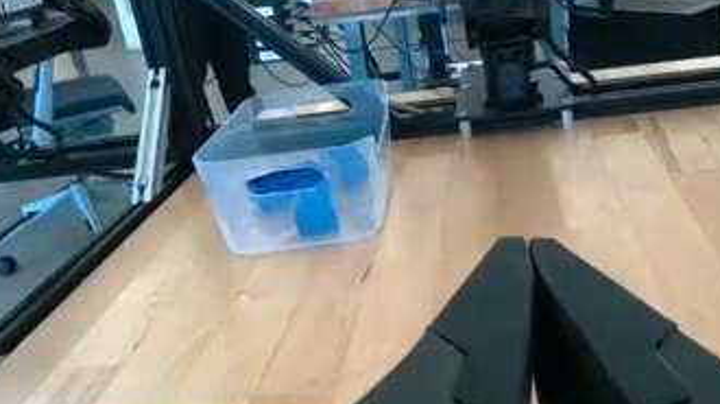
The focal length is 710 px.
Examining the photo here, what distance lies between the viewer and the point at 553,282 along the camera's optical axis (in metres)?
0.086

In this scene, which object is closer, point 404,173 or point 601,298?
point 601,298

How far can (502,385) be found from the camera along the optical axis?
2.47 inches

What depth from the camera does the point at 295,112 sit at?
2.333ft

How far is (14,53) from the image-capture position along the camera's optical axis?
857 mm

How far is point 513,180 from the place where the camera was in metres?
0.604

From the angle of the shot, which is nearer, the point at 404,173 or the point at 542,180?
the point at 542,180

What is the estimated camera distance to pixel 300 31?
2.045 meters

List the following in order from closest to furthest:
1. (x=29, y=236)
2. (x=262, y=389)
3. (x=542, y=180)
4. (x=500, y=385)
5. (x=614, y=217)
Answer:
1. (x=500, y=385)
2. (x=262, y=389)
3. (x=614, y=217)
4. (x=542, y=180)
5. (x=29, y=236)

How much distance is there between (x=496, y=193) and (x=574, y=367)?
51.9 cm

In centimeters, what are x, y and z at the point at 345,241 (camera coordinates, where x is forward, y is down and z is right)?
(55.7, 2.9, -0.9)

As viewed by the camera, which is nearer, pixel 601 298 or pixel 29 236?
pixel 601 298

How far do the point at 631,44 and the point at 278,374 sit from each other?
7.709 feet

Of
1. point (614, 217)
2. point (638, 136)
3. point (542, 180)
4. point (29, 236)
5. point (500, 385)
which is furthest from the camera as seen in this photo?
point (29, 236)

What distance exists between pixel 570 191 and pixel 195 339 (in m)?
0.304

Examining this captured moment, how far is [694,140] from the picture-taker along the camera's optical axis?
60.7 centimetres

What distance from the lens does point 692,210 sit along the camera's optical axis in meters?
0.491

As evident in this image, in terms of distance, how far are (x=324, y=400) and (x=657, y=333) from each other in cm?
33.3

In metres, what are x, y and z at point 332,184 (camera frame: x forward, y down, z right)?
(0.534, -0.014, -0.018)

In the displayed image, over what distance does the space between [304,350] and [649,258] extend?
227mm

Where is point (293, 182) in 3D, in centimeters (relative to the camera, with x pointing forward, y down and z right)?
(53.5, -1.5, -4.7)

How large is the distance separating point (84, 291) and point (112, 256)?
55mm

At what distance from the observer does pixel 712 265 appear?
42.2 cm
